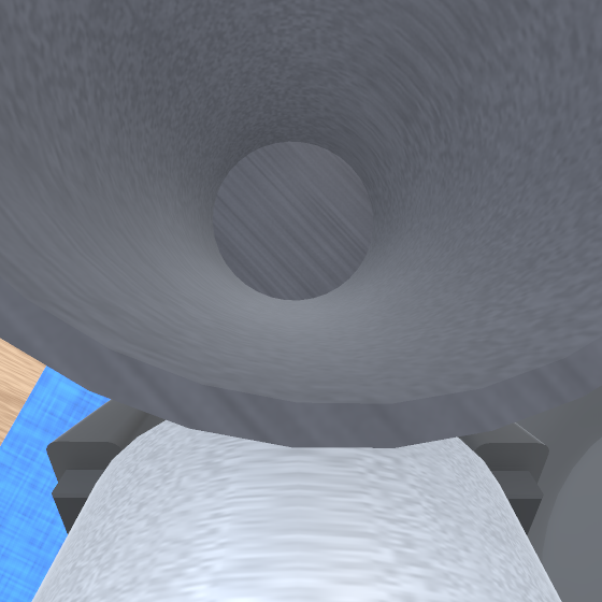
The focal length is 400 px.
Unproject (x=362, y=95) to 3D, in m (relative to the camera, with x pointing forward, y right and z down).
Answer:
(0.097, 0.015, -0.051)

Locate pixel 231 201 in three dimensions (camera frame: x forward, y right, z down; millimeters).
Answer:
(123, -21, -31)

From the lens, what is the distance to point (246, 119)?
108 mm

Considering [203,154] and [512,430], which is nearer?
[512,430]

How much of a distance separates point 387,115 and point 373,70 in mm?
11

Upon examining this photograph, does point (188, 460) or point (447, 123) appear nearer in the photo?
point (188, 460)

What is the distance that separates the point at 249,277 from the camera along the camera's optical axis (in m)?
0.122

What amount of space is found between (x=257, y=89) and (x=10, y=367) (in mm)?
818

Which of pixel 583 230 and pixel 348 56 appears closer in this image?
pixel 583 230

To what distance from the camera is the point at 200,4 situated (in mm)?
71

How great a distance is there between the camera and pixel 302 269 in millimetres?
123

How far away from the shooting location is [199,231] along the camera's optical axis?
10.5 cm

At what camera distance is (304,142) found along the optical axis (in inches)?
4.92

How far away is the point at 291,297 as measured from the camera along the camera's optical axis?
4.81 inches

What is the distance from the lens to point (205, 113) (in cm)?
9.4

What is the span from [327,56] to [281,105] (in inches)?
0.82

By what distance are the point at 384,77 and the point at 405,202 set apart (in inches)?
1.16
